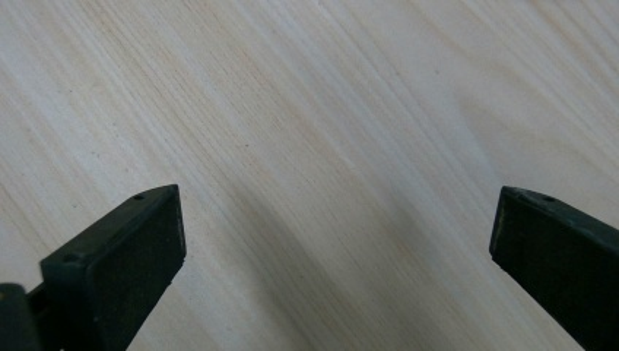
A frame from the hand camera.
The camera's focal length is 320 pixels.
Operator: Which object, the spot at pixel [574, 316] or the spot at pixel [554, 167], has more distance to the camera?
Robot: The spot at pixel [554, 167].
Operator: what's the real distance the spot at pixel [554, 167] to the spot at pixel [62, 59]
Robot: 20.0 cm.
Operator: the depth at the spot at pixel [356, 237]?
Robot: 12.2 cm.
Operator: What is the distance between the camera and the spot at pixel [282, 193]?
Robot: 12.3 cm.
Operator: How far is the spot at pixel [180, 168] from where the picture was taken?
Robot: 12.2 cm.
Operator: Checking: how far is the spot at pixel [282, 193] from the spot at pixel [356, 237]?
Robot: 3.3 cm.
Operator: what is distance of the spot at pixel [151, 16] to the camera
Robot: 12.6 cm.
